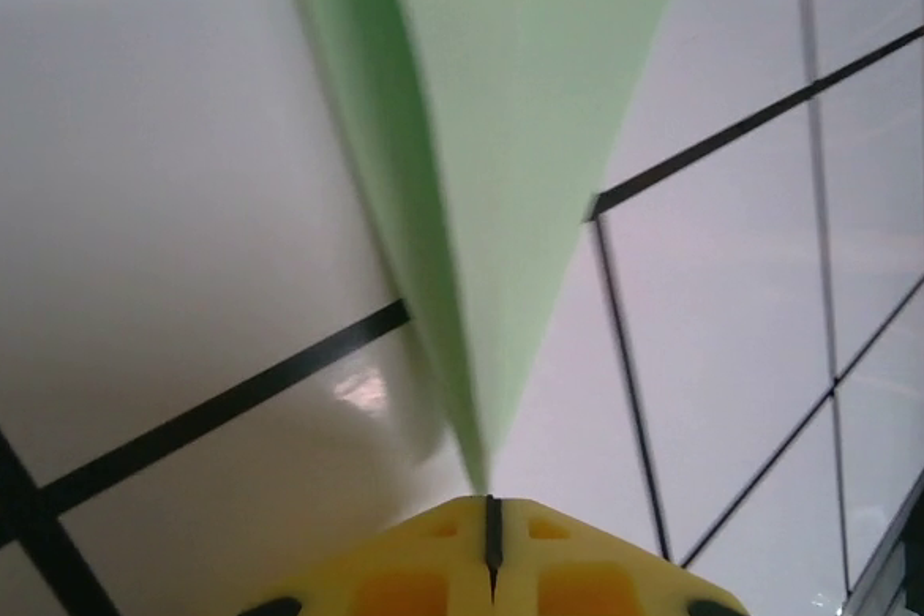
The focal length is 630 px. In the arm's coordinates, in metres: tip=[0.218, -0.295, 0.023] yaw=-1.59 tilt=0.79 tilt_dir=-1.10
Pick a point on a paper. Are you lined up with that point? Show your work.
Paper: pixel (504, 109)
Where the gripper would land if it went straight down: (432, 496)
Offset right in the picture ~ 0.011 m
Offset up in the picture ~ 0.064 m
Picture right, in the arm's axes = (cos(yaw), sin(yaw)) = (cos(-1.59), sin(-1.59)) = (-0.019, -1.000)
Picture up, in the arm's axes = (-sin(yaw), cos(yaw)) = (1.000, -0.019)
Move = offset right * picture right + offset up * picture up = 0.011 * (-0.019, -1.000) + 0.064 * (1.000, -0.019) = (0.064, -0.012) m
Goal = tip + move = (0.218, -0.295) + (0.064, -0.012) = (0.282, -0.307) m
Distance to move = sqrt(0.064**2 + (-0.012)**2) = 0.065 m
Lined up (within 0.02 m)? 0.065 >= 0.02, so no
